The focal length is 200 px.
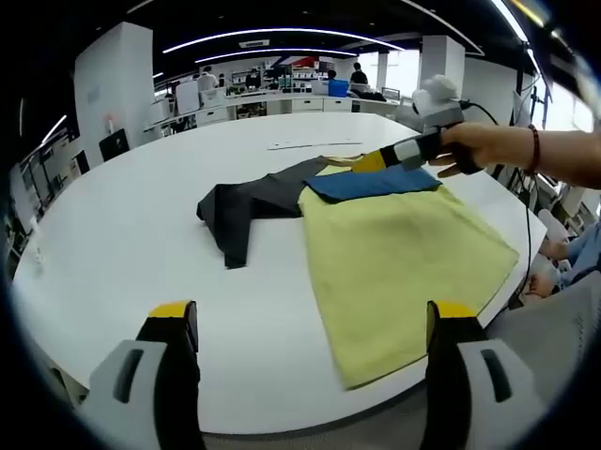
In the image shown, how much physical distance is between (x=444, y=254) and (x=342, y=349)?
0.626 feet

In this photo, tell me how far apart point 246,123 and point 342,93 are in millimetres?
1990

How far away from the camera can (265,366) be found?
139mm

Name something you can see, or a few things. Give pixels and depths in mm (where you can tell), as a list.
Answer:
- wristband (535, 150)
- dark grey sleeve (244, 206): 272 mm
- white round table (141, 216): 316 mm

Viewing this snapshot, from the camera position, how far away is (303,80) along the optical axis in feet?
14.814

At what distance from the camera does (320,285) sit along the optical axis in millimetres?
207

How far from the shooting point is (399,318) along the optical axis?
0.168 metres

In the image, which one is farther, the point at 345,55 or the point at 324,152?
the point at 345,55

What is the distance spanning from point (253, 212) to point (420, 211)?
0.890 ft

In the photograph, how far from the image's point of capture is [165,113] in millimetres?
1682

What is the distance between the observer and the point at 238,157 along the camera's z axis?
1.595ft

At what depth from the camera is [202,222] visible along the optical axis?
0.291m

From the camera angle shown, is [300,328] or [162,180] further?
[162,180]

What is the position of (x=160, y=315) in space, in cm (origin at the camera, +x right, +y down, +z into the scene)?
(-7.8, 4.9, 7.3)

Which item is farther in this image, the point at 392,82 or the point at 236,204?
the point at 392,82

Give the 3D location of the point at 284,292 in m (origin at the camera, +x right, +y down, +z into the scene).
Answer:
(-0.027, 0.076, 0.203)

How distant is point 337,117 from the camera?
87.9 centimetres

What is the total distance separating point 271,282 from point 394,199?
0.815 ft
